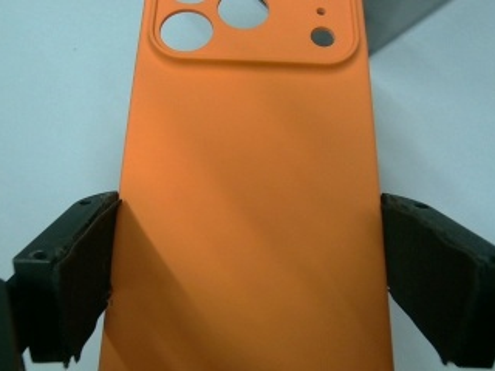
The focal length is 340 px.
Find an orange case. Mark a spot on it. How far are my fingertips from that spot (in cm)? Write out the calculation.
Where the fingertips would meet: pixel (239, 205), depth ≈ 11.2 cm
Orange case: pixel (248, 280), depth ≈ 7.8 cm
Forward = object depth - fingertip depth = 7.8 - 11.2 = -3.4 cm
Right of the fingertips ≈ -0.1 cm
Down from the fingertips ≈ 1.5 cm
Distance = √(forward² + right² + down²) = √((-3.4)² + (-0.1)² + 1.5²) = 3.7 cm
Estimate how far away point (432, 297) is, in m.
0.067
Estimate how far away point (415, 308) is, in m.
0.072
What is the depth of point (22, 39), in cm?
19.5
